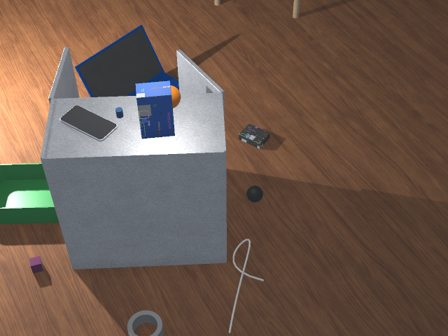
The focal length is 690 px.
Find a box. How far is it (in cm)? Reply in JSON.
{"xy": [254, 136], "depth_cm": 265.8}
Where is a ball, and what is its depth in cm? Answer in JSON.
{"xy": [254, 194], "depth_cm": 242.8}
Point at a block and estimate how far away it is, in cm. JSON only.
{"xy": [36, 264], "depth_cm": 224.4}
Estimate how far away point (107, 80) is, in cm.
276.9
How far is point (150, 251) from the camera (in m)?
2.228
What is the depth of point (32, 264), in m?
2.246
